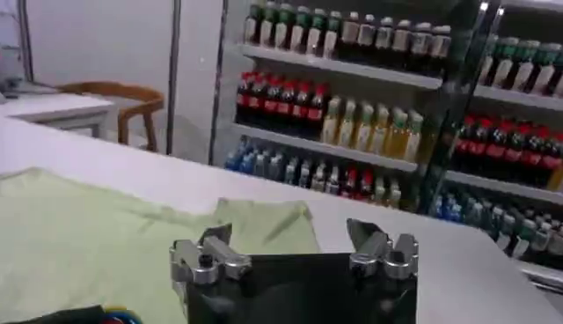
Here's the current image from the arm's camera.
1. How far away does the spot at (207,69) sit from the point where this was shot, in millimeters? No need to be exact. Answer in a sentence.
In camera coordinates, the spot at (207,69) has a depth of 1944 millimetres.
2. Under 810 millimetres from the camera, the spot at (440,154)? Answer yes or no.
No.
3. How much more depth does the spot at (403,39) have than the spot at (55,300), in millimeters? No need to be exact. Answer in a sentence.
The depth offset of the spot at (403,39) relative to the spot at (55,300) is 899 millimetres.
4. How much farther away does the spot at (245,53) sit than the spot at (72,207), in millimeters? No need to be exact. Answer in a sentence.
Relative to the spot at (72,207), the spot at (245,53) is further back by 874 millimetres.
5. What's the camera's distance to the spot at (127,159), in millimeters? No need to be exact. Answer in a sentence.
The range from the camera to the spot at (127,159) is 619 millimetres.
